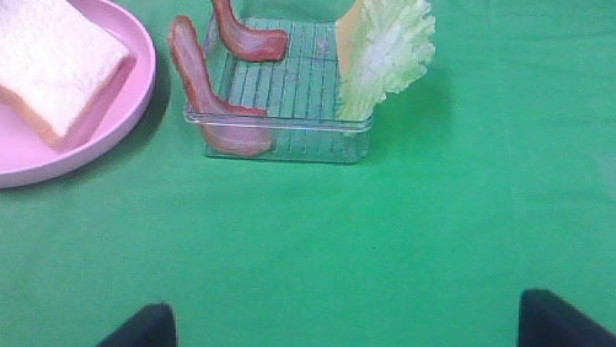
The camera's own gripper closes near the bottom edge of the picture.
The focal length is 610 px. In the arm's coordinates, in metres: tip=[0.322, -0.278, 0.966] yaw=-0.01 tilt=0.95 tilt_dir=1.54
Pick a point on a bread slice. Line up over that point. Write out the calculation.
Bread slice: at (26, 48)
Spot straight below the gripper: below the image
Offset right in the image ≈ -0.215 m
Offset up in the image ≈ 0.295 m
Image right, in the arm's axes = (cos(yaw), sin(yaw)) = (cos(-0.01), sin(-0.01)) = (1.000, -0.010)
Image up, in the arm's axes = (-sin(yaw), cos(yaw)) = (0.010, 1.000)
Move = offset right × image right + offset up × image up = -0.215 × (1.000, -0.010) + 0.295 × (0.010, 1.000) = (-0.212, 0.297) m
New position = tip + move = (0.322, -0.278) + (-0.212, 0.297) = (0.110, 0.019) m
Length of the move = √((-0.212)² + 0.297²) = 0.365 m
Lined up already (within 0.02 m)? 0.365 ≥ 0.02, so no
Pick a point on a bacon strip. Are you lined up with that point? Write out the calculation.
Bacon strip: at (250, 44)
Spot straight below the gripper: below the image
Offset right in the image ≈ -0.060 m
Offset up in the image ≈ 0.353 m
Image right, in the arm's axes = (cos(yaw), sin(yaw)) = (cos(-0.01), sin(-0.01)) = (1.000, -0.010)
Image up, in the arm's axes = (-sin(yaw), cos(yaw)) = (0.010, 1.000)
Move = offset right × image right + offset up × image up = -0.060 × (1.000, -0.010) + 0.353 × (0.010, 1.000) = (-0.056, 0.354) m
New position = tip + move = (0.322, -0.278) + (-0.056, 0.354) = (0.266, 0.076) m
Length of the move = √((-0.056)² + 0.354²) = 0.358 m
Lined up (within 0.02 m)? 0.358 ≥ 0.02, so no
